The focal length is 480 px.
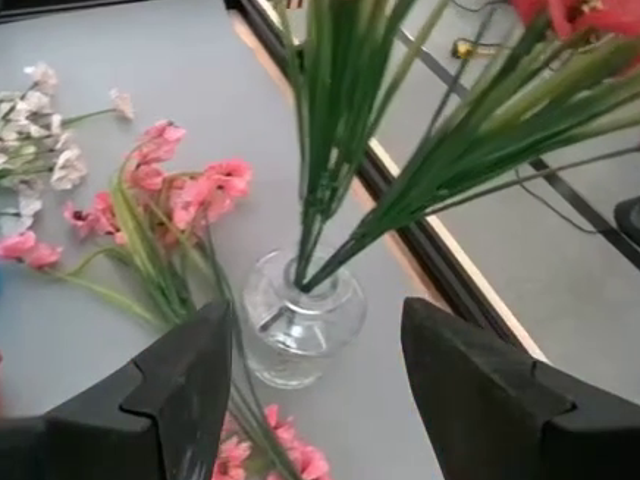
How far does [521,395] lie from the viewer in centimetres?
6.6

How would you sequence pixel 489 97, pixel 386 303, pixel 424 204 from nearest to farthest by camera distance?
pixel 489 97 → pixel 424 204 → pixel 386 303

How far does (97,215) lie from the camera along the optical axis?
36.1 cm

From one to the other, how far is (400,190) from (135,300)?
0.21 m

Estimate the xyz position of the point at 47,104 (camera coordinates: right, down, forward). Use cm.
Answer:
(-26.5, -13.2, 43.4)

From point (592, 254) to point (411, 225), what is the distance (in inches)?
59.48

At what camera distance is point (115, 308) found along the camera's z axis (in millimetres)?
326

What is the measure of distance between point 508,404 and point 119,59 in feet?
1.77

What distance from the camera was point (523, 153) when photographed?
0.650 feet

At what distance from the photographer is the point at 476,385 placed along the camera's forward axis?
0.07m

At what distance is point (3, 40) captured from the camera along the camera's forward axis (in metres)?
0.48

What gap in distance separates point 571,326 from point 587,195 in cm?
63.3

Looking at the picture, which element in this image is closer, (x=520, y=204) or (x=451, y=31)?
(x=520, y=204)

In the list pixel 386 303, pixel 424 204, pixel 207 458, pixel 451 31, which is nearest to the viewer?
pixel 207 458

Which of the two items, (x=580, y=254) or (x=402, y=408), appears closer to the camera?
(x=402, y=408)

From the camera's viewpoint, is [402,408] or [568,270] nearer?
[402,408]

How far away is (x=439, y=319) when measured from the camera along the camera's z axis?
0.308 feet

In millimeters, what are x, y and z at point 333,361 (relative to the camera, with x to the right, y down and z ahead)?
(9, 86, 335)

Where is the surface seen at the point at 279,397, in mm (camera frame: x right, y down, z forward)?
(-27, 104, 312)

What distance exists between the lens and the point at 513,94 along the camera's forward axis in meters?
0.19

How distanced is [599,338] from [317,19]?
1.55 meters

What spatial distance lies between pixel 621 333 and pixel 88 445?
1.72 metres

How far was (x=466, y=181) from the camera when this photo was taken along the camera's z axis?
0.21 meters
